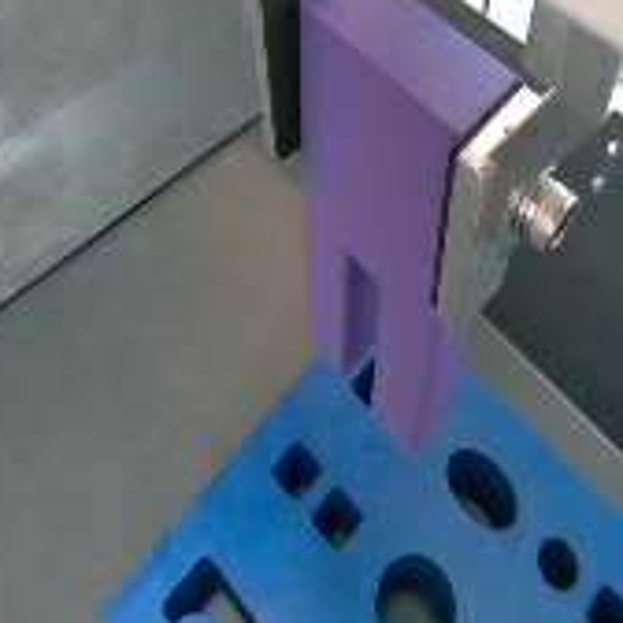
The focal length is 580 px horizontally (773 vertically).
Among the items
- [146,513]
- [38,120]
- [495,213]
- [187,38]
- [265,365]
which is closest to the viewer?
[495,213]

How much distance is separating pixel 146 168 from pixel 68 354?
5.53 inches

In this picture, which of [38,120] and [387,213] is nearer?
[387,213]

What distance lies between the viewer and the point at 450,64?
0.127 meters

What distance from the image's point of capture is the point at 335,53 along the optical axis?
13.6cm

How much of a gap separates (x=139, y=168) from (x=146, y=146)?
0.054 feet

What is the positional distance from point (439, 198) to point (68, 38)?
45.4cm

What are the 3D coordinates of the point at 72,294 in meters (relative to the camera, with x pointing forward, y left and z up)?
(0.474, 0.190, 0.010)

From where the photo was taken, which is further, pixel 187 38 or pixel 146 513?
pixel 187 38

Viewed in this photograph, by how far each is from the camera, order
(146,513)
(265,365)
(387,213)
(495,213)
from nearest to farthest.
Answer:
(495,213) < (387,213) < (146,513) < (265,365)

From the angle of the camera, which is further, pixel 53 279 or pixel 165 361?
pixel 53 279

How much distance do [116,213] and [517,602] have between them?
38.6 centimetres

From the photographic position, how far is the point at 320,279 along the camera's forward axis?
7.47 inches

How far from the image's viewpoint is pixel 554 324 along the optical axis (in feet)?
1.324

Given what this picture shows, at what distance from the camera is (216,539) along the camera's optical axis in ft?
1.073

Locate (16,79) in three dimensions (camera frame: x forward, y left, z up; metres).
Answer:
(0.473, 0.233, 0.138)

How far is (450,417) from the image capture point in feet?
1.162

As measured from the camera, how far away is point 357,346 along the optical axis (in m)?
0.207

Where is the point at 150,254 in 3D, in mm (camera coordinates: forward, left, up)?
(491, 134, 36)

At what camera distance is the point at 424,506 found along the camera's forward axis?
0.329m

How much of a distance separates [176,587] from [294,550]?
66mm

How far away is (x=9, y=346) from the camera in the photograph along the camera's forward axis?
0.454 m

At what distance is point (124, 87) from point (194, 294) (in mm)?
156
